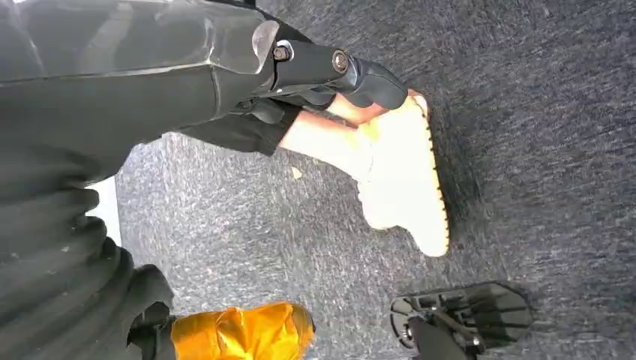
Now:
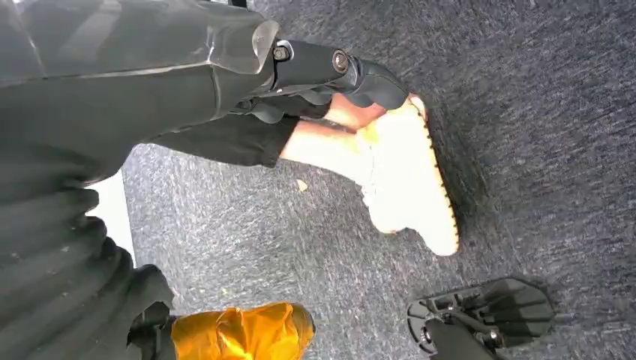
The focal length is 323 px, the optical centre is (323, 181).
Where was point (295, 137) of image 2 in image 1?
[296, 127]
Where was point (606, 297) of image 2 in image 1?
[583, 308]
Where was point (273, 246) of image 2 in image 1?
[262, 231]
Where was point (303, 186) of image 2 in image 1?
[297, 174]
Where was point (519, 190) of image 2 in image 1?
[512, 198]
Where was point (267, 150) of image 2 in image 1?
[266, 138]
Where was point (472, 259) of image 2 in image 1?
[459, 261]
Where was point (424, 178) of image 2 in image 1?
[420, 179]
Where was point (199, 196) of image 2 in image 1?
[190, 175]
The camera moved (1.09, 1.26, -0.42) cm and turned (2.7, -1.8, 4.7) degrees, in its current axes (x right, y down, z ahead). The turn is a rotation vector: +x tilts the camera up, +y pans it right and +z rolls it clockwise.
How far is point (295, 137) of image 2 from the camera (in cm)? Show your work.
Match in image 1: (296, 127)
Lens distortion: small
With the camera's turn undone = (296, 127) rotated by (-2.7, 1.8, -4.7) degrees = (303, 145)
Disparity in x = 303 - 295 = 8 px, too small to triangulate
Estimated depth ~ 49.2 cm
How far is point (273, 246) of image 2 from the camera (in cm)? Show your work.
Match in image 1: (262, 231)
Lens distortion: small
With the camera's turn undone = (262, 231) rotated by (-2.7, 1.8, -4.7) degrees = (277, 251)
Disparity in y = 251 - 246 = 5 px, too small to triangulate
Estimated depth ~ 83.5 cm
